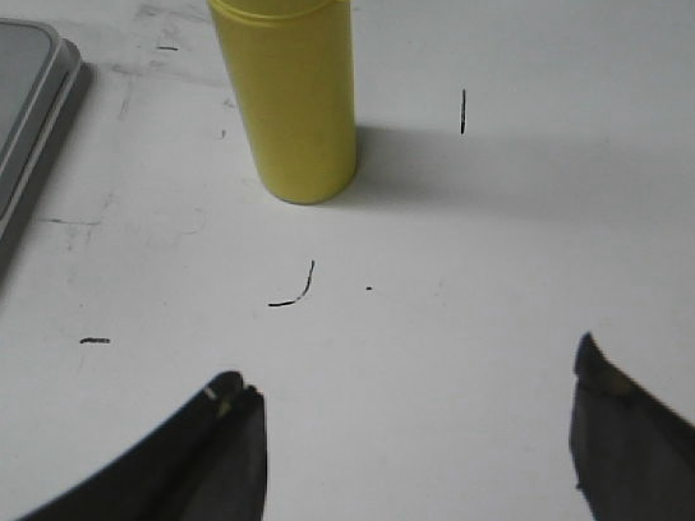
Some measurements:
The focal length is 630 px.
How far across, left or right, is the bottle at (x=276, y=0) from the jaws?
Answer:
Maybe 0.05 m left.
How far should I advance the hand so its fingertips are level with the bottle at (x=276, y=0)?
Answer:
0.17 m.
